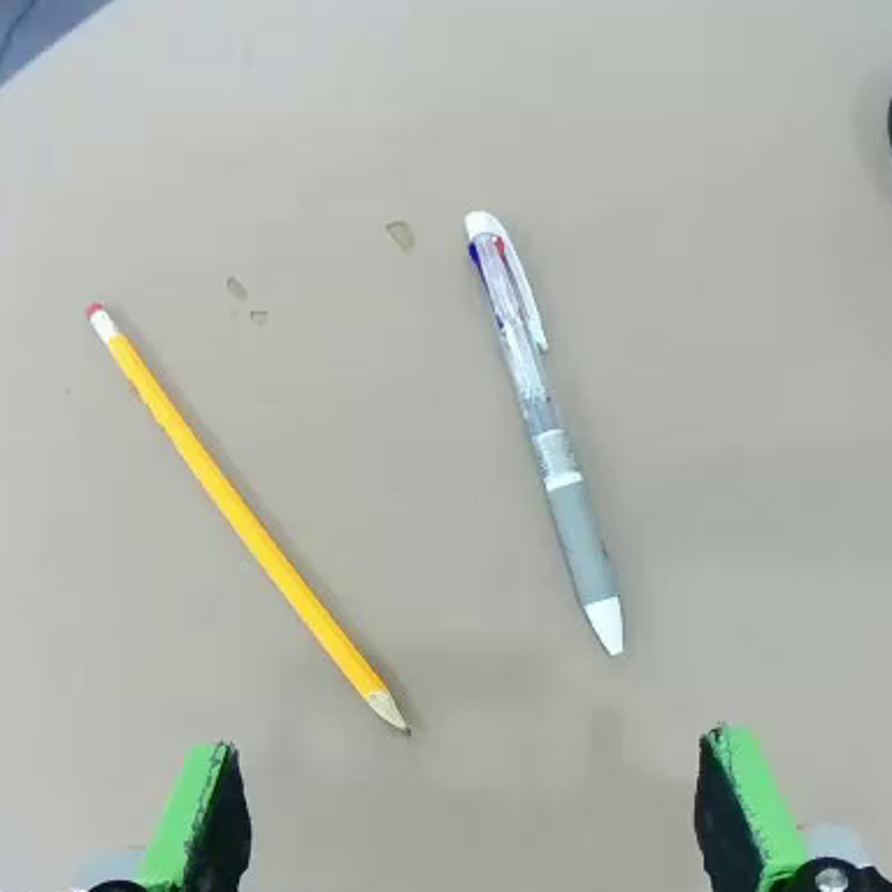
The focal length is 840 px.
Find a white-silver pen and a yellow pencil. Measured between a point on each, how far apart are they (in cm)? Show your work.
White-silver pen: at (519, 319), depth ≈ 25.4 cm
Yellow pencil: at (228, 502), depth ≈ 26.2 cm
Gap in the image plane ≈ 10.8 cm
Depth gap = 26.2 - 25.4 = 0.8 cm
Straight-line distance = √(gap in the image plane² + depth gap²) = √(10.8² + 0.8²) = 10.8 cm
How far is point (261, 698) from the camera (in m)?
0.256
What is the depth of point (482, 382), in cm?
25.7
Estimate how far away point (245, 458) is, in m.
0.266
